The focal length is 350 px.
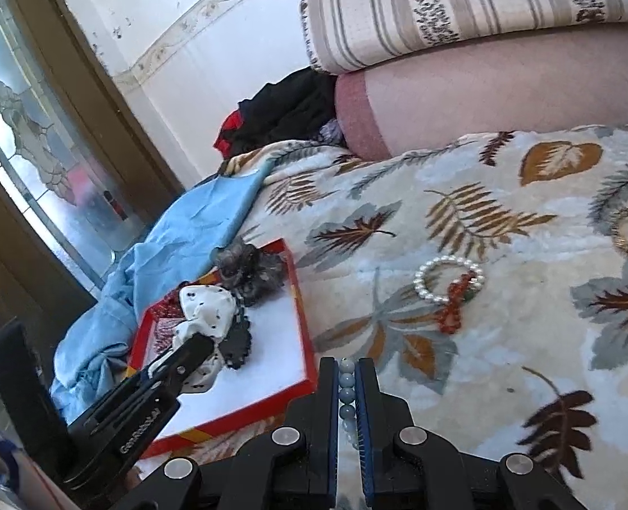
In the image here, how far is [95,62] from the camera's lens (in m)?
0.999

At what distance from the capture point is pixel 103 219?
1.084 metres

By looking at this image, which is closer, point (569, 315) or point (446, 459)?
point (446, 459)

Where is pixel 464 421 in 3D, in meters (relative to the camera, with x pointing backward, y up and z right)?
(-0.215, -0.122, 0.109)

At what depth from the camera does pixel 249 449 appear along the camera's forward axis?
2.74 inches

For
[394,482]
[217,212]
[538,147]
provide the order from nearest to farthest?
[394,482], [538,147], [217,212]

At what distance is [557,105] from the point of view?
0.449 meters

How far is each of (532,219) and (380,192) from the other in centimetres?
25.3

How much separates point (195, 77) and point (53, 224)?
70.1cm

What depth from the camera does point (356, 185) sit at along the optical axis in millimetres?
583

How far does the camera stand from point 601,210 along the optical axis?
286mm

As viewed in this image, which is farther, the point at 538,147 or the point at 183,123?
the point at 183,123

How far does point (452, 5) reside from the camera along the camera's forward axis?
42.9cm

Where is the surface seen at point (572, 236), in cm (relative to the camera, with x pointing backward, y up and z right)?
(-28.5, 2.4, 26.6)

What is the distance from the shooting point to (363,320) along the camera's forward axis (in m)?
0.345

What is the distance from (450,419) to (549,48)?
0.596m

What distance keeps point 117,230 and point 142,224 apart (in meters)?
0.115

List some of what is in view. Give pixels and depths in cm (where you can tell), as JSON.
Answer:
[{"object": "pearl bracelet", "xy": [444, 275]}, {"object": "tray", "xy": [294, 296]}, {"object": "pale blue-grey bead bracelet", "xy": [347, 394]}, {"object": "leaf-patterned blanket", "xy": [544, 339], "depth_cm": 23.0}]
